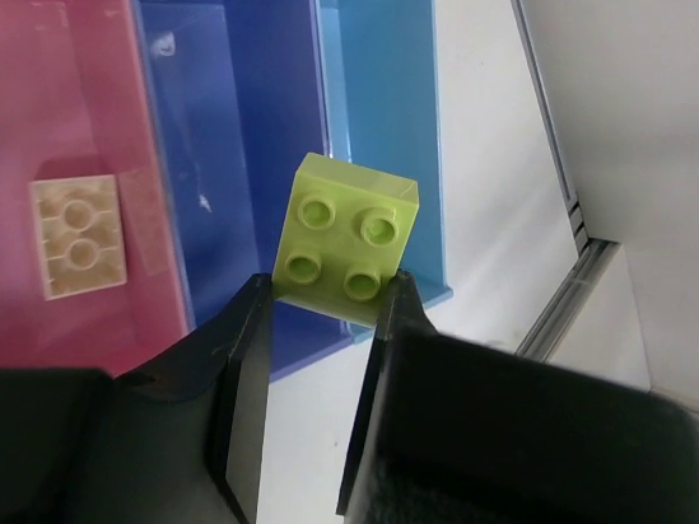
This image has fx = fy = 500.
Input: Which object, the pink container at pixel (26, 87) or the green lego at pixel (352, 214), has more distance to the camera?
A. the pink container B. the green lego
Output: A
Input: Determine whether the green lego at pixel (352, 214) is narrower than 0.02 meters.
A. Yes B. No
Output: B
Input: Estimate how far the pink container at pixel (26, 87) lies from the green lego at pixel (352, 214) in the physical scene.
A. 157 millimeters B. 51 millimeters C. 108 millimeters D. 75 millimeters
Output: A
